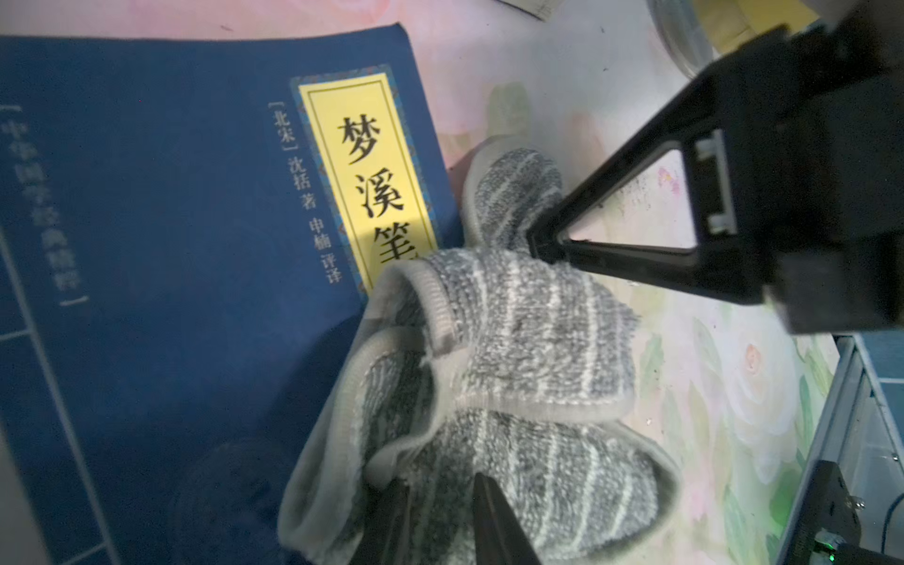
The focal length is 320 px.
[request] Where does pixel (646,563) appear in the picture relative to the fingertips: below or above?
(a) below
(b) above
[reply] (a)
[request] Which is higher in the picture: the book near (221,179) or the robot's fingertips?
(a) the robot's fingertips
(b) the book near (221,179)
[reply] (b)
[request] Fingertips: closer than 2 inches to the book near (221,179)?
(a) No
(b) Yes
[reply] (a)
